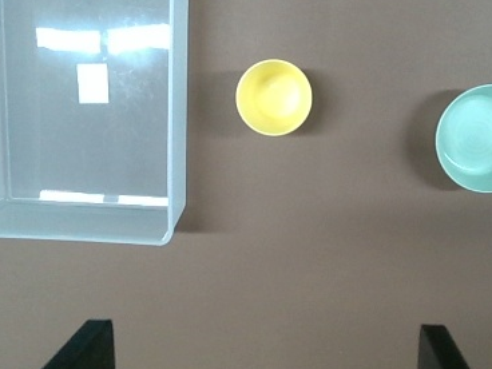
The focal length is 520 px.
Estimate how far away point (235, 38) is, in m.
0.599
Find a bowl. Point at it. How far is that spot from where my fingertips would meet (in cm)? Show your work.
Where the fingertips would meet: at (267, 354), depth ~ 16.4 cm
Bowl: at (489, 133), depth ~ 60.9 cm
Forward = object depth - fingertip depth = 60.9 - 16.4 = 44.5 cm
Right of the fingertips ~ 23.4 cm
Down from the fingertips ~ -9.2 cm
Total distance = sqrt(forward**2 + right**2 + down**2) = sqrt(44.5**2 + 23.4**2 + (-9.2)**2) = 51.1 cm
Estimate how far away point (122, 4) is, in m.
0.593
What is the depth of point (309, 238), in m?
0.631
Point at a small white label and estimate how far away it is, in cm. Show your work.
Position in the image: (91, 75)
Opposite edges: (92, 63), (94, 103)
Size in the image = sqrt((94 - 92)**2 + (103 - 63)**2) = 40 px
True size ~ 4.7 cm
Depth = focal length * true size / size in the image = 520 * 4.7 / 40 = 61.1 cm
